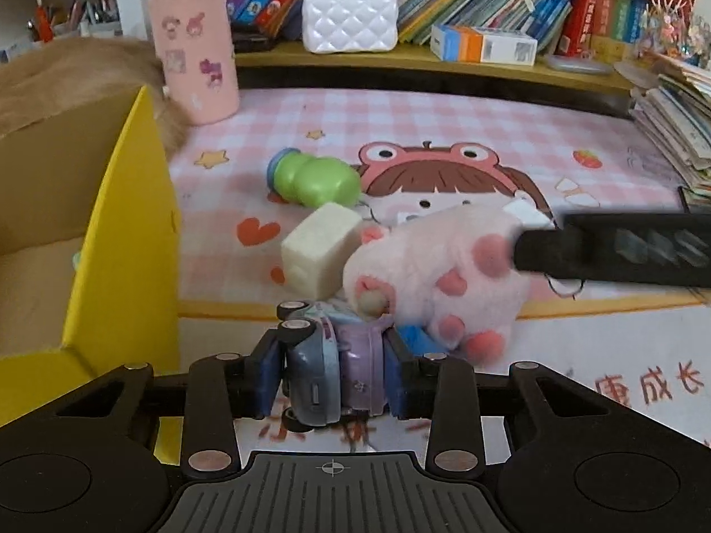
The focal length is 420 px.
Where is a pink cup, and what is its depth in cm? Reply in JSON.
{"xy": [198, 52], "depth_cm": 40.1}
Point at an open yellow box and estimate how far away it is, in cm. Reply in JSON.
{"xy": [125, 242], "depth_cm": 17.4}
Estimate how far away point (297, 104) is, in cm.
49.2
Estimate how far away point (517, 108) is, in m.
0.494
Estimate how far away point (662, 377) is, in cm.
20.6
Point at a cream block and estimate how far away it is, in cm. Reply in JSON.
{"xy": [318, 245], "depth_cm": 24.8}
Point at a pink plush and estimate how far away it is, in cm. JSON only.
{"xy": [445, 275], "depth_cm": 20.7}
